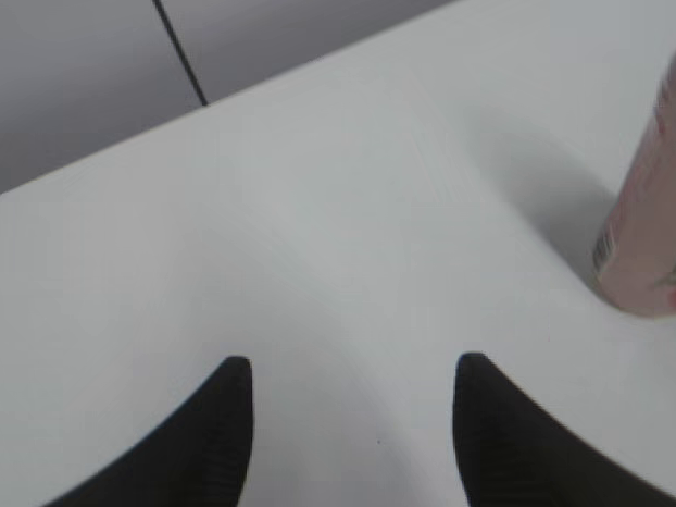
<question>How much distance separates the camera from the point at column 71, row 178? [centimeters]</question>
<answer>43.8 centimeters</answer>
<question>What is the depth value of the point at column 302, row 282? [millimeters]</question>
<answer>345 millimeters</answer>
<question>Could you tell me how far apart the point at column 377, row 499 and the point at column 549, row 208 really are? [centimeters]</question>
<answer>20.3 centimeters</answer>
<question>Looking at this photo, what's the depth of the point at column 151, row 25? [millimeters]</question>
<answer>498 millimeters</answer>
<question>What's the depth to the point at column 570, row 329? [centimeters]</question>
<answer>29.7 centimeters</answer>
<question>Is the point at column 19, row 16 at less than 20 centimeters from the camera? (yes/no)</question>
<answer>no</answer>
